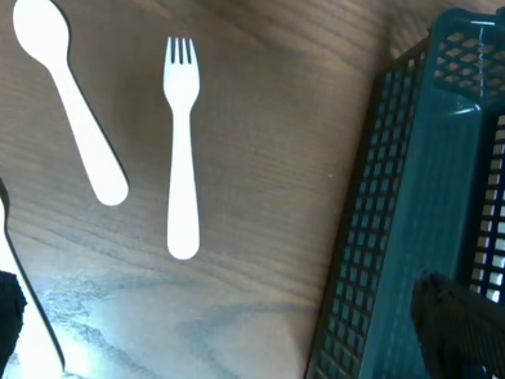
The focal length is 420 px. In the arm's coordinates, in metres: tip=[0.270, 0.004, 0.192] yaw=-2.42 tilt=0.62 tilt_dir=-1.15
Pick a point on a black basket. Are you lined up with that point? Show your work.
Black basket: pixel (465, 204)
Going straight down, the gripper lands at: (152, 233)
Offset right in the picture ≈ 0.250 m
Offset up in the picture ≈ 0.021 m
Picture right, in the arm's axes = (cos(yaw), sin(yaw)) = (cos(-2.42), sin(-2.42)) = (-0.751, -0.661)
Picture up, in the arm's axes = (-sin(yaw), cos(yaw)) = (0.661, -0.751)
Move = offset right * picture right + offset up * picture up = 0.250 * (-0.751, -0.661) + 0.021 * (0.661, -0.751) = (-0.174, -0.181) m
Target = tip + move = (0.270, 0.004) + (-0.174, -0.181) = (0.096, -0.177) m
Length of the move = sqrt((-0.174)^2 + (-0.181)^2) = 0.251 m
Lined up (within 0.02 m)? 0.251 >= 0.02, so no
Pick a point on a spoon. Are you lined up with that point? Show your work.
Spoon: pixel (43, 31)
Going straight down, the gripper lands at: (152, 233)
Offset right in the picture ≈ -0.081 m
Offset up in the picture ≈ 0.140 m
Picture right, in the arm's axes = (cos(yaw), sin(yaw)) = (cos(-2.42), sin(-2.42)) = (-0.751, -0.661)
Picture up, in the arm's axes = (-sin(yaw), cos(yaw)) = (0.661, -0.751)
Move = offset right * picture right + offset up * picture up = -0.081 * (-0.751, -0.661) + 0.140 * (0.661, -0.751) = (0.153, -0.052) m
Target = tip + move = (0.270, 0.004) + (0.153, -0.052) = (0.423, -0.048) m
Length of the move = sqrt(0.153^2 + (-0.052)^2) = 0.162 m
Lined up (within 0.02 m)? 0.162 >= 0.02, so no
